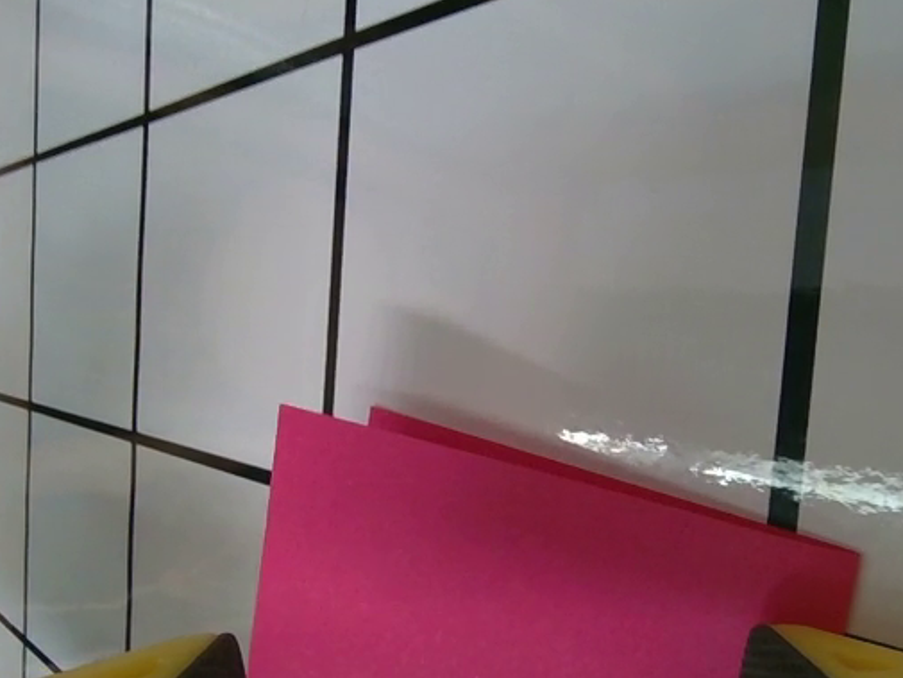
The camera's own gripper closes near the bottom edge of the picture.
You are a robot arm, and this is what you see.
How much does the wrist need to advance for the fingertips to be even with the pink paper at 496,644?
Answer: 1.7 cm.
